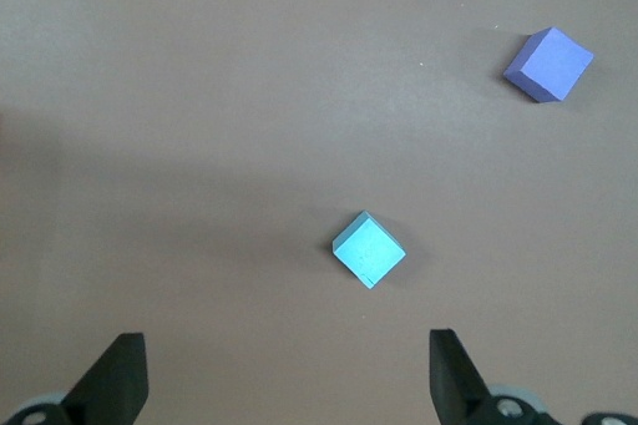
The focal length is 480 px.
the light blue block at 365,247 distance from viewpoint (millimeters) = 557
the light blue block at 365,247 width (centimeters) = 7
